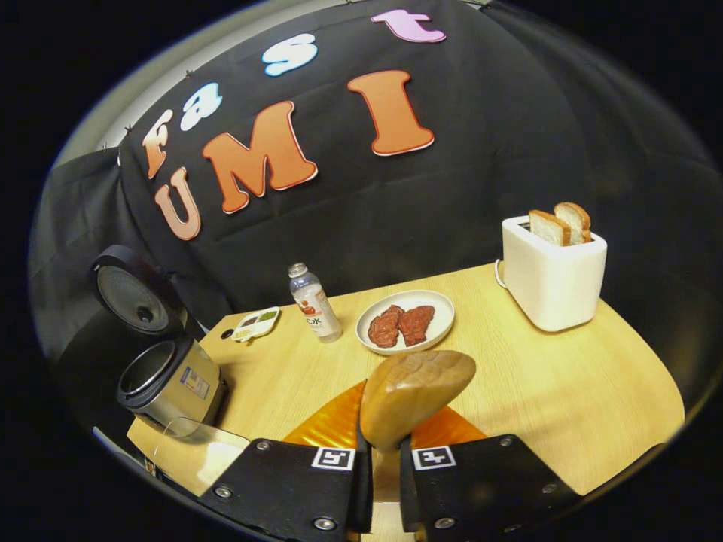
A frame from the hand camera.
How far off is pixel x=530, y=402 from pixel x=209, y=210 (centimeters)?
around 97.6 centimeters
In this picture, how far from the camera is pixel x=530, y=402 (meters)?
around 0.200 meters
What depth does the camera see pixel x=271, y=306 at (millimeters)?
around 838 millimeters
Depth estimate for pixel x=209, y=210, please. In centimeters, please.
around 69.2 centimeters
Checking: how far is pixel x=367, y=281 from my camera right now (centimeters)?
around 71.5 centimeters
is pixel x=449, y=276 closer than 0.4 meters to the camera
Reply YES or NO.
NO
